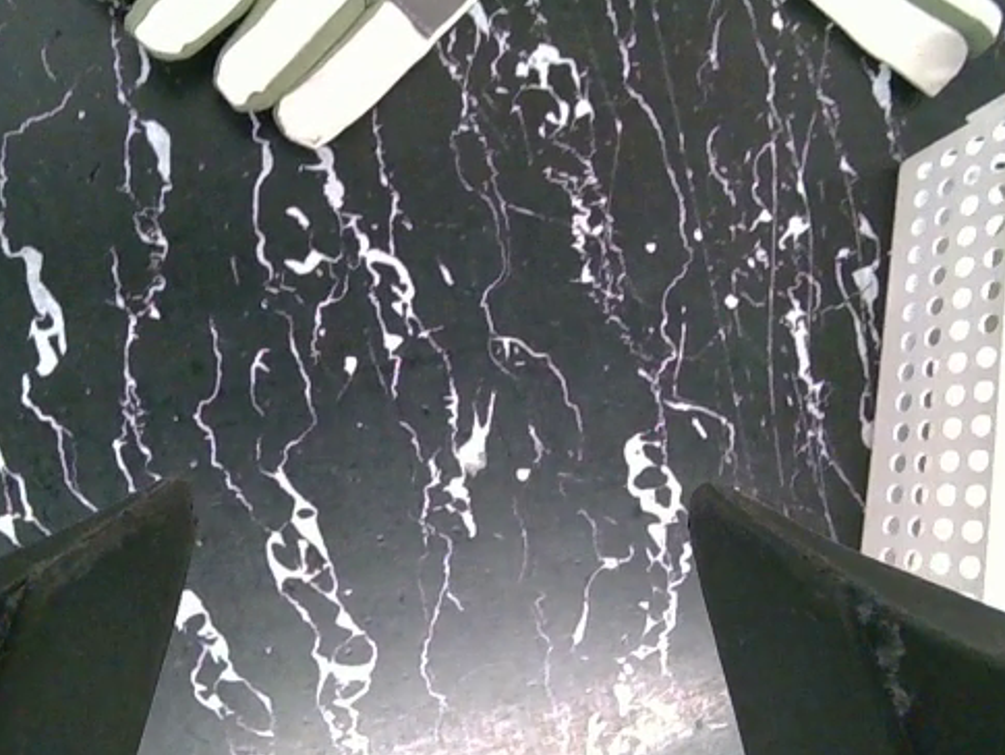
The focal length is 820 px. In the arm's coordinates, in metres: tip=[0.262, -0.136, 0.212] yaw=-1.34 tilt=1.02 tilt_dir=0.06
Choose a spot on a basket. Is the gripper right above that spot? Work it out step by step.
Basket: at (960, 218)
Spot straight below the gripper: (320, 498)
Error right in the picture ≈ 0.282 m
Error up in the picture ≈ 0.127 m
Picture right, in the arm's axes = (cos(yaw), sin(yaw)) = (cos(-1.34), sin(-1.34)) = (0.229, -0.973)
Picture up, in the arm's axes = (-sin(yaw), cos(yaw)) = (0.973, 0.229)
Move = error right · picture right + error up · picture up = 0.282 · (0.229, -0.973) + 0.127 · (0.973, 0.229) = (0.188, -0.245) m
New position = tip + move = (0.262, -0.136) + (0.188, -0.245) = (0.450, -0.381) m
Distance to move = √(0.188² + (-0.245)²) = 0.309 m
Lined up (within 0.02 m)? 0.309 ≥ 0.02, so no
